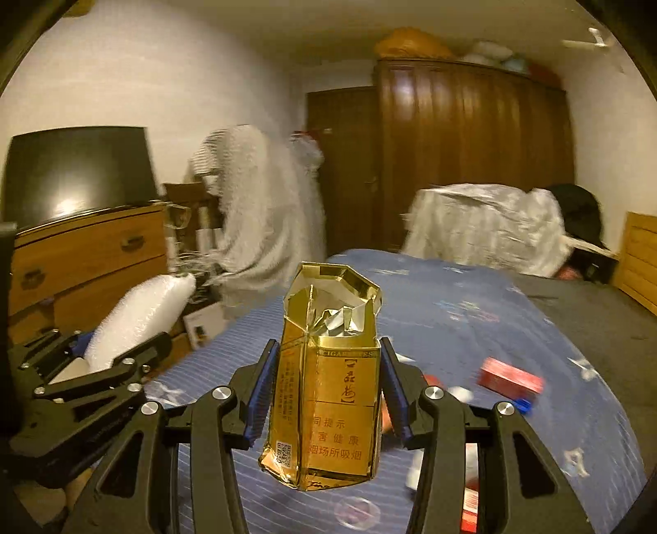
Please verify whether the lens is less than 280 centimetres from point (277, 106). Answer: yes
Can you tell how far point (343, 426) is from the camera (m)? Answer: approx. 0.091 metres
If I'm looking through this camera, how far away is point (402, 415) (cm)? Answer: approx. 7.1 centimetres
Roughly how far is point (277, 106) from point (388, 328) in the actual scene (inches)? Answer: approx. 92.9 inches
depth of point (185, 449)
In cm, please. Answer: approx. 22.1 centimetres
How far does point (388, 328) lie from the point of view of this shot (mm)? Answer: approx. 572 millimetres
